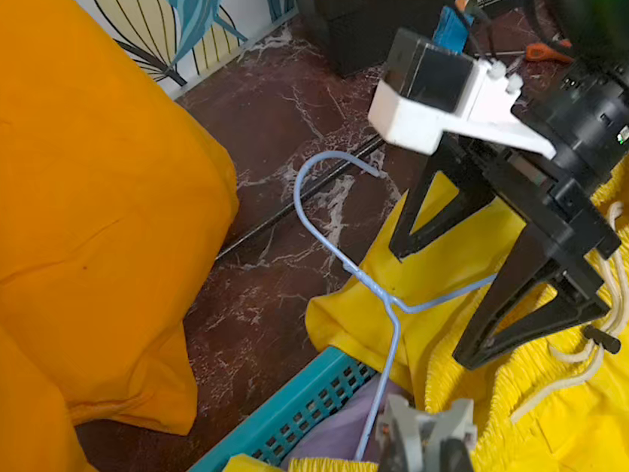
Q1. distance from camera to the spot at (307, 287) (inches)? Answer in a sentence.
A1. From where the picture was taken, the spot at (307, 287) is about 20.4 in away.

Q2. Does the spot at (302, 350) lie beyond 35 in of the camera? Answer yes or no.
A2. No

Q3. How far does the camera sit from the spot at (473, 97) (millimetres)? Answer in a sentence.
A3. The range from the camera to the spot at (473, 97) is 213 mm.

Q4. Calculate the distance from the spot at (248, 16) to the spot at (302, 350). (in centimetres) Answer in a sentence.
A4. Going straight from the spot at (248, 16) to the spot at (302, 350) covers 49.1 cm.

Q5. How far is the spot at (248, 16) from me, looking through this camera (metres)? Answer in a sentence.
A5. The range from the camera to the spot at (248, 16) is 0.756 m.

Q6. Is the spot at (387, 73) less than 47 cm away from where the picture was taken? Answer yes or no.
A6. Yes

